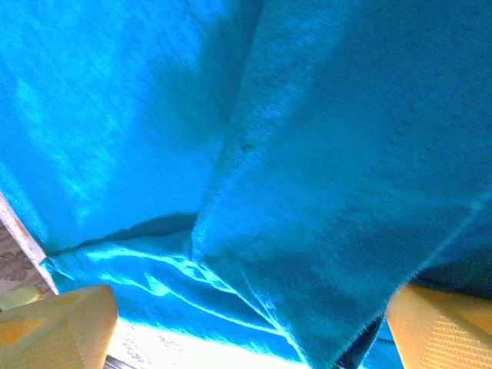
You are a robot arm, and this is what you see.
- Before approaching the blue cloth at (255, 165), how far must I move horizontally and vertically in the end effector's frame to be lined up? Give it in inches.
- right: 0.1 inches, up: 1.4 inches
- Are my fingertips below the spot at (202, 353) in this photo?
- no
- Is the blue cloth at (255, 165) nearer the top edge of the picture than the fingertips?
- yes
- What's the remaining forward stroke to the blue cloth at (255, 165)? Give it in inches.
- 0.8 inches
